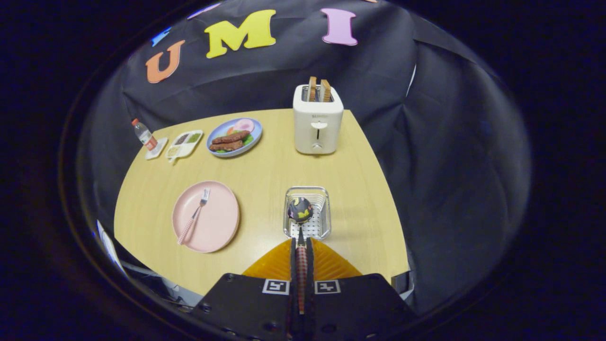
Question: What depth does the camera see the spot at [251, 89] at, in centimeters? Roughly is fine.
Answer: 59 cm from the camera.

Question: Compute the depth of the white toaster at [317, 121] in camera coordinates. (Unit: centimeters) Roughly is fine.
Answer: The camera is 34 cm from the white toaster at [317, 121].

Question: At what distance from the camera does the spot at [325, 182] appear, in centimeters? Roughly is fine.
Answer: The depth is 40 cm.

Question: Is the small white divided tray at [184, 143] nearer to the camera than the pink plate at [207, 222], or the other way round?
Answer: That would be the pink plate.

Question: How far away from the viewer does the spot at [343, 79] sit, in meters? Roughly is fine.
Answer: About 0.59 m.

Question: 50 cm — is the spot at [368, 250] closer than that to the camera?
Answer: yes

